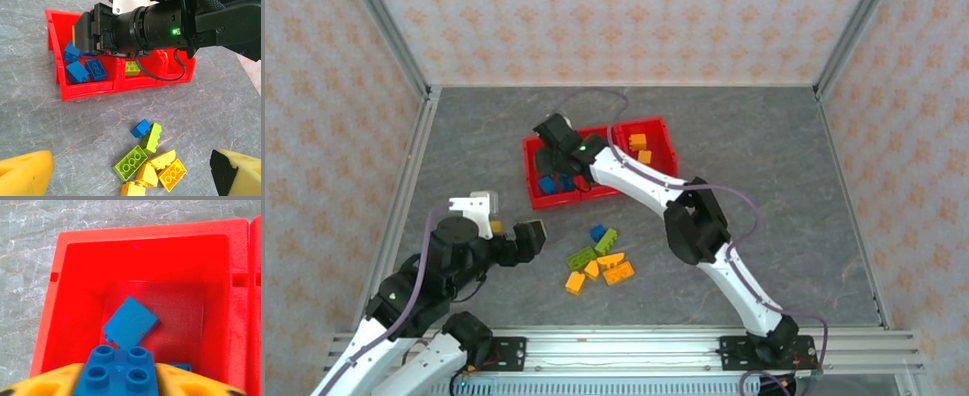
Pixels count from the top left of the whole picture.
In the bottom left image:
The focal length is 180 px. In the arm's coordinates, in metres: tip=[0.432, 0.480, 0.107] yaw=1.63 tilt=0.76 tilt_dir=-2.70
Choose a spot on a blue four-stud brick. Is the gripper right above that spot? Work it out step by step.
Blue four-stud brick: pixel (119, 372)
Spot straight below the gripper: (120, 371)
Offset right in the picture ≈ 0.005 m
Offset up in the picture ≈ 0.002 m
Picture right, in the arm's axes = (cos(yaw), sin(yaw)) = (cos(1.63), sin(1.63)) = (-0.059, 0.998)
Picture up, in the arm's axes = (-sin(yaw), cos(yaw)) = (-0.998, -0.059)
Move = offset right × picture right + offset up × picture up = 0.005 × (-0.059, 0.998) + 0.002 × (-0.998, -0.059) = (-0.002, 0.005) m
Goal = tip + move = (0.432, 0.480) + (-0.002, 0.005) = (0.430, 0.485) m
Length of the move = √((-0.002)² + 0.005²) = 0.005 m
Lined up (within 0.02 m)? 0.005 < 0.02, so yes
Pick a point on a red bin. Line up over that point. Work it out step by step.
Red bin: pixel (82, 258)
Spot straight below the gripper: (120, 371)
Offset right in the picture ≈ -0.034 m
Offset up in the picture ≈ 0.078 m
Picture right, in the arm's axes = (cos(yaw), sin(yaw)) = (cos(1.63), sin(1.63)) = (-0.059, 0.998)
Picture up, in the arm's axes = (-sin(yaw), cos(yaw)) = (-0.998, -0.059)
Move = offset right × picture right + offset up × picture up = -0.034 × (-0.059, 0.998) + 0.078 × (-0.998, -0.059) = (-0.076, -0.039) m
Goal = tip + move = (0.432, 0.480) + (-0.076, -0.039) = (0.356, 0.441) m
Length of the move = √((-0.076)² + (-0.039)²) = 0.085 m
Lined up before moving (within 0.02 m)? 0.085 ≥ 0.02, so no
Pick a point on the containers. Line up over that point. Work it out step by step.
Containers: pixel (53, 312)
Spot straight below the gripper: (120, 371)
Offset right in the picture ≈ -0.048 m
Offset up in the picture ≈ 0.036 m
Picture right, in the arm's axes = (cos(yaw), sin(yaw)) = (cos(1.63), sin(1.63)) = (-0.059, 0.998)
Picture up, in the arm's axes = (-sin(yaw), cos(yaw)) = (-0.998, -0.059)
Move = offset right × picture right + offset up × picture up = -0.048 × (-0.059, 0.998) + 0.036 × (-0.998, -0.059) = (-0.033, -0.050) m
Goal = tip + move = (0.432, 0.480) + (-0.033, -0.050) = (0.399, 0.430) m
Length of the move = √((-0.033)² + (-0.050)²) = 0.060 m
Lined up before moving (within 0.02 m)? 0.060 ≥ 0.02, so no
